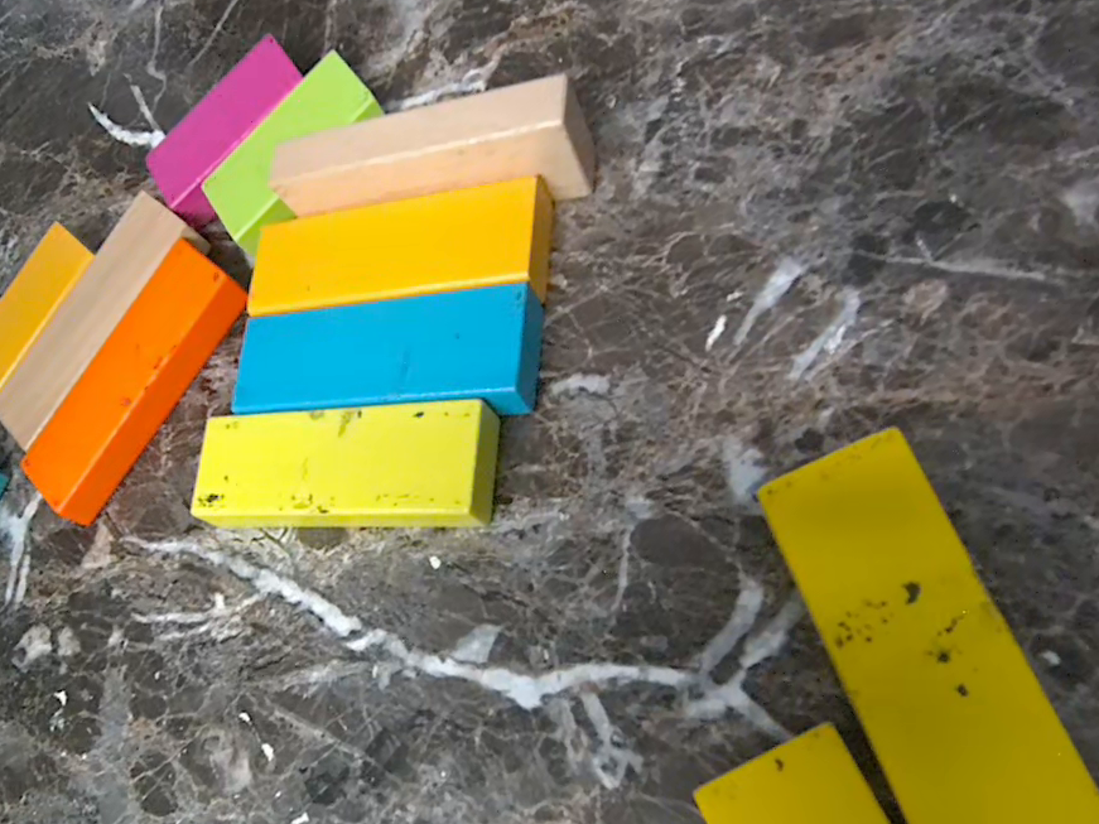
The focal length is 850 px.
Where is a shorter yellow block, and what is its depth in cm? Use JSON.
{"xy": [396, 464], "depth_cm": 22.2}
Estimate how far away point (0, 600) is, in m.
0.29
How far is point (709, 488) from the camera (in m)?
0.20
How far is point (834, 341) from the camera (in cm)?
19.8
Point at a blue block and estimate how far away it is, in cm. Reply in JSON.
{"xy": [429, 348], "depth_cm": 22.7}
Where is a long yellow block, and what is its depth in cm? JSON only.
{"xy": [1010, 822], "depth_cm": 14.9}
